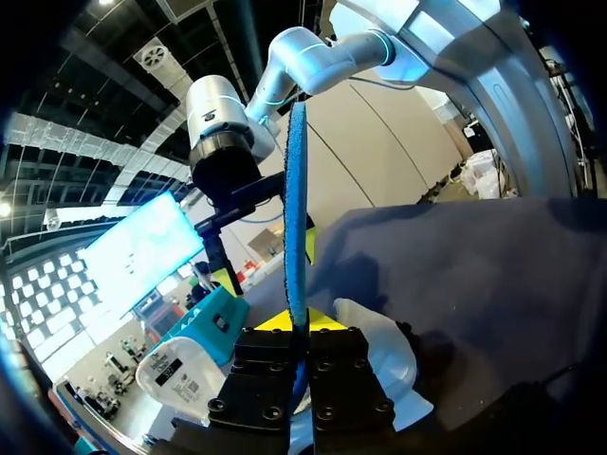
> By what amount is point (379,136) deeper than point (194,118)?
Relative to point (194,118), point (379,136) is further back by 1.87 metres.
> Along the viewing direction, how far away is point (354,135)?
The distance between the lens and point (354,135) is 2.10 metres.
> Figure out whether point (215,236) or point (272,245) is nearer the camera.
Comparing how far point (272,245) and point (215,236) are from the camera, the nearer is point (215,236).
